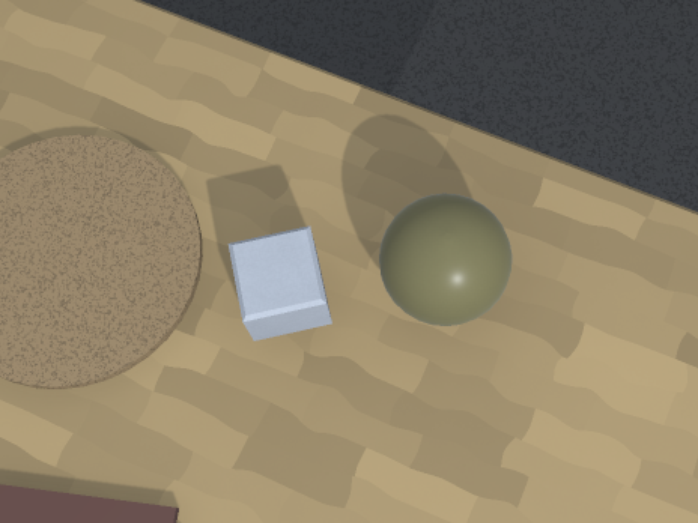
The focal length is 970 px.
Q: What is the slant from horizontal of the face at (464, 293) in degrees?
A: 51°
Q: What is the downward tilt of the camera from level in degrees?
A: 71°
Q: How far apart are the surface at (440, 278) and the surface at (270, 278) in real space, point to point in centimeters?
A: 5.1 centimetres
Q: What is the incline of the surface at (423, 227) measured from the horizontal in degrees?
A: 23°
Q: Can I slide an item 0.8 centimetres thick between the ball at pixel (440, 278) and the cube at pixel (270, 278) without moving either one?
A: Yes
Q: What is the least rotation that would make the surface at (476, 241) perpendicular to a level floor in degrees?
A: 66°
